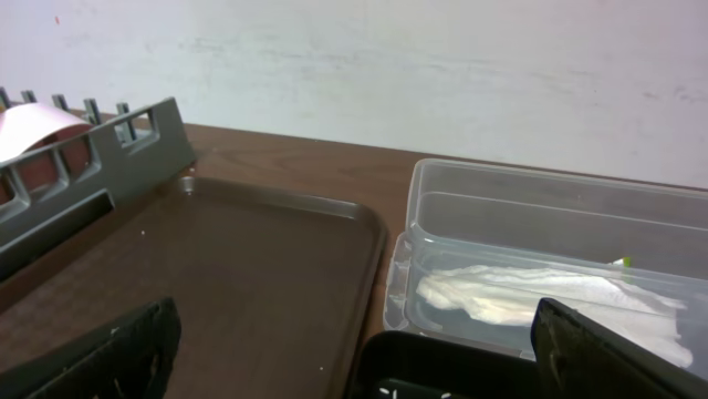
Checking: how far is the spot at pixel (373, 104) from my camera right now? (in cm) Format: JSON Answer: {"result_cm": 59.0}
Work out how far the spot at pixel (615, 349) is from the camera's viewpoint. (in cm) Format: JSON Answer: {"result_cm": 6.8}
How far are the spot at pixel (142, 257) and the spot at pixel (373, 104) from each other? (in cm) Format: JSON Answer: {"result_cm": 40.0}
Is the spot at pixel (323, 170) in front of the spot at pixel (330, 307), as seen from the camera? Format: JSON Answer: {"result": false}
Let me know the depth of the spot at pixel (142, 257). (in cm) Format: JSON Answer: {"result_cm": 35.2}
